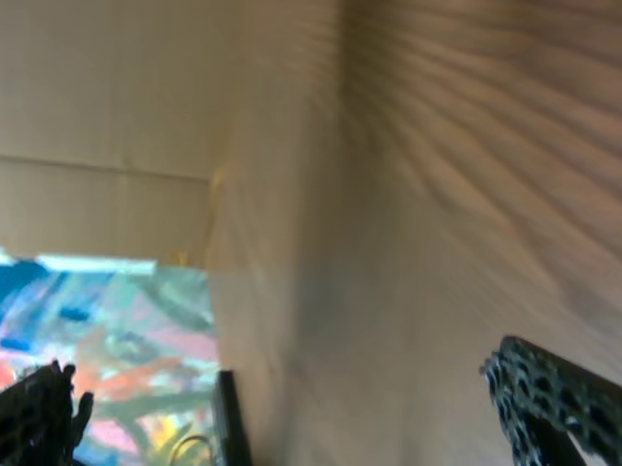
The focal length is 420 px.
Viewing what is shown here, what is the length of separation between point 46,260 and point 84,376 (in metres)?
0.349

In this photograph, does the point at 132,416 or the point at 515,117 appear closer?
the point at 515,117

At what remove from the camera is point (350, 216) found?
290mm

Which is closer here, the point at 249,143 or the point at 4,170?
the point at 249,143

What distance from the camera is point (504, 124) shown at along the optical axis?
0.176 m

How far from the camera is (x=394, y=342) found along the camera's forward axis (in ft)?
0.764

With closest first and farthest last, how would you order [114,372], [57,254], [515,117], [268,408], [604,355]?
[604,355], [515,117], [268,408], [57,254], [114,372]

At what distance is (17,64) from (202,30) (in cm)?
30.3

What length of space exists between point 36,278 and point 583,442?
98.2 centimetres

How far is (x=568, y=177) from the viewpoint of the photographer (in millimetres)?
150

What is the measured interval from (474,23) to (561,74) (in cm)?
5.7

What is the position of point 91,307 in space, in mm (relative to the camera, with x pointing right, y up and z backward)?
(-493, -168, -897)

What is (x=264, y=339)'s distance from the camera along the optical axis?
0.452m

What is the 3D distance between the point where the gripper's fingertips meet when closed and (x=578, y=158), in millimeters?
126

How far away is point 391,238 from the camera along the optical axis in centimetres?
24.2

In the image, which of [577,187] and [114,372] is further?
[114,372]

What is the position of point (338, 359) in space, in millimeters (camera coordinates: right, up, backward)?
(18, -86, -291)

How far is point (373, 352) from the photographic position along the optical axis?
250mm

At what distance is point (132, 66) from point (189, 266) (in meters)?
0.421

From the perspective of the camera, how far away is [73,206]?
2.505 ft

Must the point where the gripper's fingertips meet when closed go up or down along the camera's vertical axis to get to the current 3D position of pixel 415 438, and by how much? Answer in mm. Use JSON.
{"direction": "down", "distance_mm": 66}

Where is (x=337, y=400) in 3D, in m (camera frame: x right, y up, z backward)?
(0.017, -0.113, -0.286)

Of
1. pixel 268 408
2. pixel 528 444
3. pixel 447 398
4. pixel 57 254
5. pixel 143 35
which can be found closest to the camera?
pixel 528 444

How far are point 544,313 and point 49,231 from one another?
2.814 ft

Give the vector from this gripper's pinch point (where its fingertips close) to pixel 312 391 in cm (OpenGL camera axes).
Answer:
(1.1, -8.8, -23.1)

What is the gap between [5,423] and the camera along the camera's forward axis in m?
0.069

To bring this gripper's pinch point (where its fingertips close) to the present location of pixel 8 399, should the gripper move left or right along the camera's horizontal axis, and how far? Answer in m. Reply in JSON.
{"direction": "left", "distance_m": 0.045}
